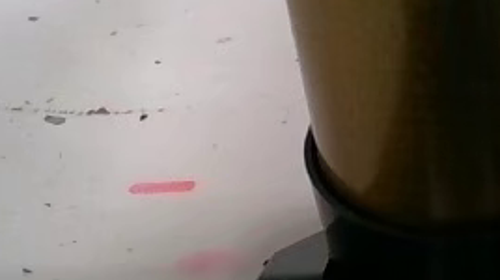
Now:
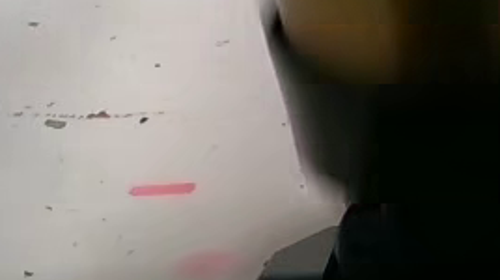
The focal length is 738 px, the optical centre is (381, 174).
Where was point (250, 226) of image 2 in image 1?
[250, 225]
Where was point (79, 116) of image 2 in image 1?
[78, 112]
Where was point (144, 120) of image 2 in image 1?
[144, 117]
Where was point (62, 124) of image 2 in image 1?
[61, 120]
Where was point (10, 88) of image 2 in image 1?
[8, 83]
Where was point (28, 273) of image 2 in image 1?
[27, 270]
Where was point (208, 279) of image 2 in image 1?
[207, 278]
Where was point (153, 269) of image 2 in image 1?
[152, 268]
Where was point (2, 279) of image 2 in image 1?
[0, 276]
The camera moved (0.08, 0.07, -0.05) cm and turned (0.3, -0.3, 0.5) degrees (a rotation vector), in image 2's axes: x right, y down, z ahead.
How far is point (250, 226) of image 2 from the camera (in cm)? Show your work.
Same point in image 1: (250, 225)
Lens distortion: small
With the camera's turn undone = (250, 225) rotated by (-0.3, 0.3, -0.5) degrees = (254, 230)
Shift in x = 254 - 250 = 4 px, too small to triangulate
Estimated depth: about 12.0 cm
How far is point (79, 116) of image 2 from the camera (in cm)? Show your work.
Same point in image 1: (78, 112)
Lens distortion: small
With the camera's turn undone = (78, 112) rotated by (-0.3, 0.3, -0.5) degrees = (82, 119)
Shift in x = 82 - 79 = 3 px, too small to triangulate
Estimated depth: about 14.0 cm
